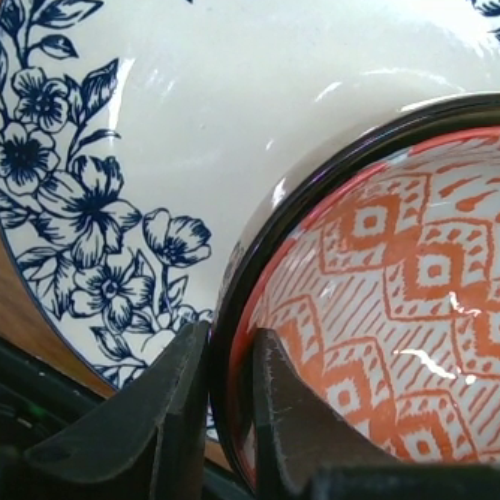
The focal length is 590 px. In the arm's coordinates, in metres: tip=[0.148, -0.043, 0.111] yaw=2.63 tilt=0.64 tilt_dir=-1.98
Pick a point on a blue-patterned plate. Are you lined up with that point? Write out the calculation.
Blue-patterned plate: pixel (195, 30)
Where the gripper would land if lowered vertically: (230, 342)
Offset right in the image ≈ -0.017 m
Offset up in the image ≈ 0.083 m
Image right, in the arm's axes = (cos(yaw), sin(yaw)) = (cos(2.63), sin(2.63)) = (-0.872, 0.490)
Image up, in the arm's axes = (-sin(yaw), cos(yaw)) = (-0.490, -0.872)
Move = offset right × image right + offset up × image up = -0.017 × (-0.872, 0.490) + 0.083 × (-0.490, -0.872) = (-0.026, -0.081) m
New position = tip + move = (0.148, -0.043) + (-0.026, -0.081) = (0.122, -0.124) m
Distance to move = √((-0.026)² + (-0.081)²) = 0.085 m
Lined up (within 0.02 m)? 0.085 ≥ 0.02, so no
